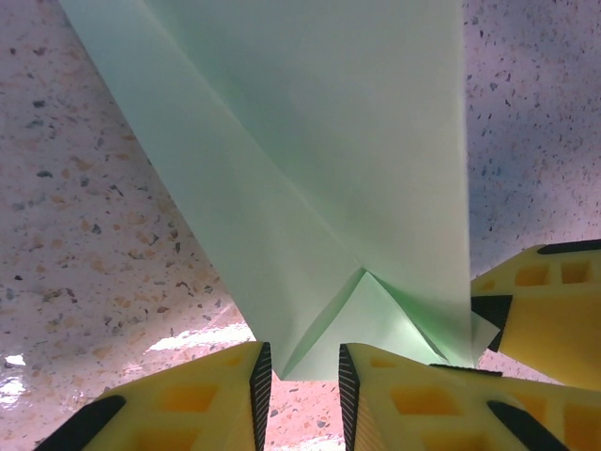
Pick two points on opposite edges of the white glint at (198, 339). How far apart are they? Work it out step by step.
Physical size ≈ 3.0 cm
Opposite edges: (152, 346), (251, 332)
Size in pixels = √((251 - 152)² + (346 - 332)²) = 100 px
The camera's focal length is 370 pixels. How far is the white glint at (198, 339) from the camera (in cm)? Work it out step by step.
Distance from the camera = focal length · physical size / size in pixels = 370 · 3.0 / 100 = 11.1 cm
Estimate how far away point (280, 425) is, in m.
0.13
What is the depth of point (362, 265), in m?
0.13
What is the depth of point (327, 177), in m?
0.12
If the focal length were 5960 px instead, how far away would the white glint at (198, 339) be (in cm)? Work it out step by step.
Distance from the camera = focal length · physical size / size in pixels = 5960 · 3.0 / 100 = 178.8 cm
